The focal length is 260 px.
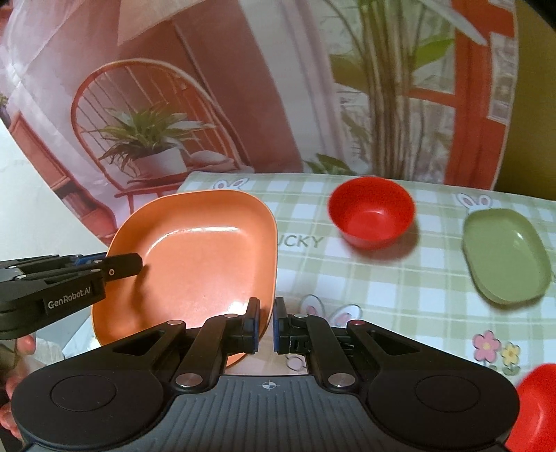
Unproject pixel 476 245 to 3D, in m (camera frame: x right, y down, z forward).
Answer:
(0.298, 0.004, 0.278)

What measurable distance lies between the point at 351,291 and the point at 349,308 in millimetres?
23

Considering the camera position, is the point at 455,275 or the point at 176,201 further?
the point at 455,275

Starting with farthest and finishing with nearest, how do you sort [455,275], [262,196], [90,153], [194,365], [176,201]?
[90,153] → [262,196] → [455,275] → [176,201] → [194,365]

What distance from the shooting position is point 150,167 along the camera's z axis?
0.61 m

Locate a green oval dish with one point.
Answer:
(505, 253)

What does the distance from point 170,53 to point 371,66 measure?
32.1 centimetres

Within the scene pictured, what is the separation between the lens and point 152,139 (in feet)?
1.71

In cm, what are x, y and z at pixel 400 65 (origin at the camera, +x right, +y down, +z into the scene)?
(19.4, -25.4, 27.1)

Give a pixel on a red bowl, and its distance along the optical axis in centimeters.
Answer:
(371,212), 37.1 centimeters

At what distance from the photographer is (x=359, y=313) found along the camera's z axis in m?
0.29

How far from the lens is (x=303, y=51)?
30.3cm

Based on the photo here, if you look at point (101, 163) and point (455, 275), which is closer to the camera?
point (455, 275)

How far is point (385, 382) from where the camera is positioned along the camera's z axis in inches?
2.04

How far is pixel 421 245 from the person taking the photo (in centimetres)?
32.0

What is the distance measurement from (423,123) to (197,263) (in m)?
0.40

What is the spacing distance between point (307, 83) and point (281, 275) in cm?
30.0

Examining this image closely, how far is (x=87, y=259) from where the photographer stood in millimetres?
168

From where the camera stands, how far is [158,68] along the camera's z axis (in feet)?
1.17
